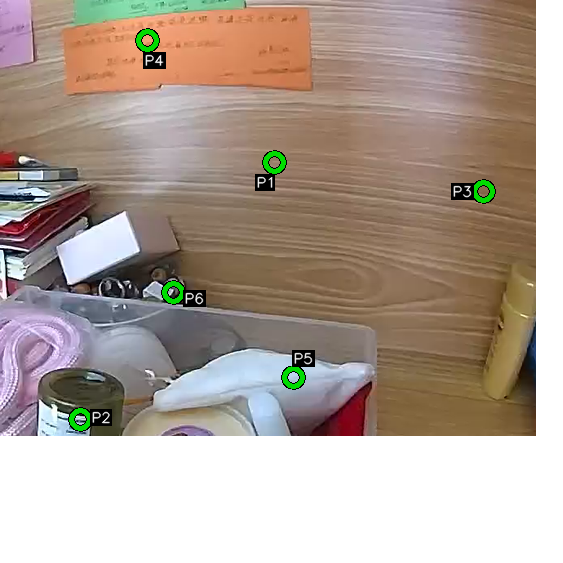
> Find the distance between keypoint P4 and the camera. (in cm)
38.5 cm
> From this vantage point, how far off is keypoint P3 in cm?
36.8 cm
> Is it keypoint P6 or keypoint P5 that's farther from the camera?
Keypoint P6
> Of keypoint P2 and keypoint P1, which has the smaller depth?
Keypoint P2
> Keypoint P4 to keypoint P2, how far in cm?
30.2 cm
